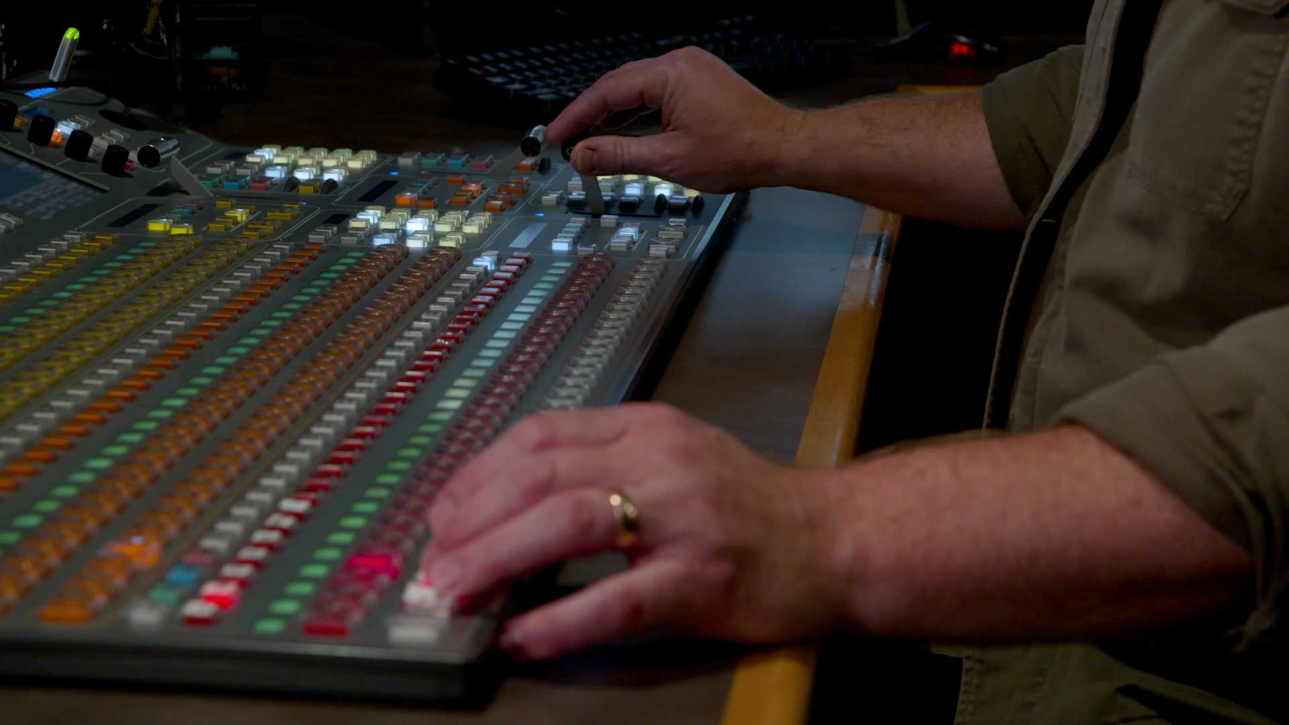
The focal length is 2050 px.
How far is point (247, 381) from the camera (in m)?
1.07
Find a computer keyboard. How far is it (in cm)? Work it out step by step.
Location: (597, 56)
Edge pixels: (435, 82), (840, 48)
Span in the image = √((840 - 435)² + (82 - 48)²) = 406 px
Actual span ≈ 37.0 cm
Distance = focal length × actual span / span in the image = 2050 × 37.0 / 406 = 186.8 cm
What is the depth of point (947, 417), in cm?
191.4
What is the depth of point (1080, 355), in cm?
116.0
